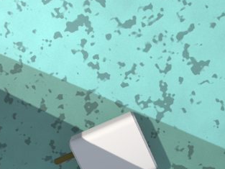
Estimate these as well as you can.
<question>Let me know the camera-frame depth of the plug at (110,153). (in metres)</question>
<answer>0.209 metres or so.</answer>
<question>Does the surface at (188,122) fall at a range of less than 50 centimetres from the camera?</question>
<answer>yep</answer>
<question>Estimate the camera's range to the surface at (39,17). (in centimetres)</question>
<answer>It's 20.9 centimetres away.</answer>
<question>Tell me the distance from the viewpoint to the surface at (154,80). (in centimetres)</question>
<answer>Approximately 22.0 centimetres.</answer>
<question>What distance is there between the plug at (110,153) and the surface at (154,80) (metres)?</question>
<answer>Just about 0.058 metres.</answer>
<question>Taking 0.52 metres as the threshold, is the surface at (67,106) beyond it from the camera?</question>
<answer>nope</answer>
